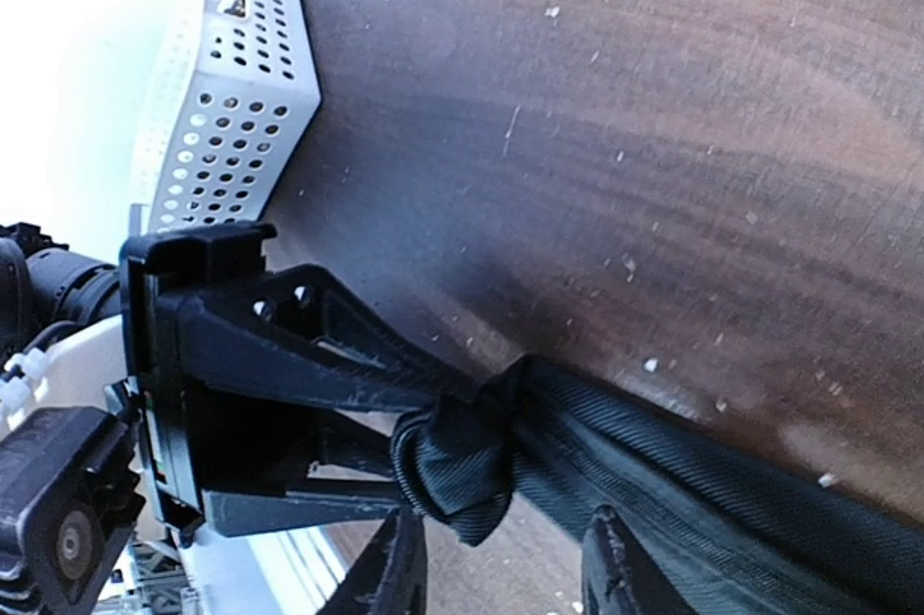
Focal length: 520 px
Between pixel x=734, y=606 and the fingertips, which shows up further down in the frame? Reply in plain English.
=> Pixel x=734, y=606 is further down in the frame.
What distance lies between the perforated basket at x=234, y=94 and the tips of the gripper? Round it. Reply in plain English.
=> I'd put it at 0.25 meters.
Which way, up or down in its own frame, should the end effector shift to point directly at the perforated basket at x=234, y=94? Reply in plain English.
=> Move up.
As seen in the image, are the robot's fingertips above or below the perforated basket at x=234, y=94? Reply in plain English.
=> In the image, the robot's fingertips are below the perforated basket at x=234, y=94.
